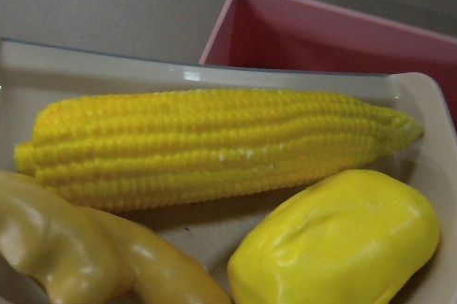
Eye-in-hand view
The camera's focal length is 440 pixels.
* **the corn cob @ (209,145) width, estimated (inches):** 1.8
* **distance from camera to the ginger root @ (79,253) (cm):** 14.4
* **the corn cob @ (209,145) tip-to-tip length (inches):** 7.2
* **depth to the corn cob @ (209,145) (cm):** 17.3
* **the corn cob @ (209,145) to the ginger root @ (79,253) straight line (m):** 0.066
